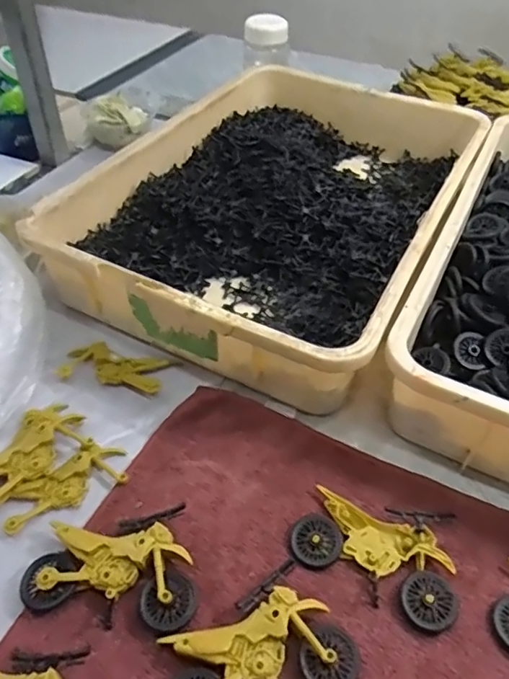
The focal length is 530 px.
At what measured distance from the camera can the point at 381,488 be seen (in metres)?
0.43

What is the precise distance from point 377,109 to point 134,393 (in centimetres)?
55.2

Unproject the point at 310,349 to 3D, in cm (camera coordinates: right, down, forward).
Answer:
(4.3, 0.7, 40.9)

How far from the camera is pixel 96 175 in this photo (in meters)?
0.57

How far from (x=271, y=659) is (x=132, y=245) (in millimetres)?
424

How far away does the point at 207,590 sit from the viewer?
370 millimetres

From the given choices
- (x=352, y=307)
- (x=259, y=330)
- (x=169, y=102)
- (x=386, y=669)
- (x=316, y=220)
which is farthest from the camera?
(x=169, y=102)

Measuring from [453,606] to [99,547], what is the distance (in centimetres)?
24.5

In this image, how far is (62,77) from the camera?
4.058ft

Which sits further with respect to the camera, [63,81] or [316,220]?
[63,81]

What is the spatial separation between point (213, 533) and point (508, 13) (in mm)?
2713

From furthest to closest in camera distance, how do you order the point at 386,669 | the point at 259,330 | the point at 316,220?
the point at 316,220 → the point at 259,330 → the point at 386,669

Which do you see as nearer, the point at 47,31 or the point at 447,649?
the point at 447,649

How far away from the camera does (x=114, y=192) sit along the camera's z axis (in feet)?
1.97

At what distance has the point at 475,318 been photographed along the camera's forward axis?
0.50 metres

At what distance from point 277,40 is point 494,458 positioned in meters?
0.70

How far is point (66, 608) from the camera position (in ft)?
1.18

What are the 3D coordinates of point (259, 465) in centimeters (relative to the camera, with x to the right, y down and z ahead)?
(0.4, 10.4, 44.0)

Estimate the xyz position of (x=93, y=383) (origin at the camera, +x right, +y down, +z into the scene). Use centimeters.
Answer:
(-14.9, 4.0, 49.5)

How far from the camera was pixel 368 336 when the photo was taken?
0.42 meters

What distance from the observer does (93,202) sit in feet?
1.89

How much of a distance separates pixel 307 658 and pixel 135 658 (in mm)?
109

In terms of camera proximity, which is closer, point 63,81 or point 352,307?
point 352,307
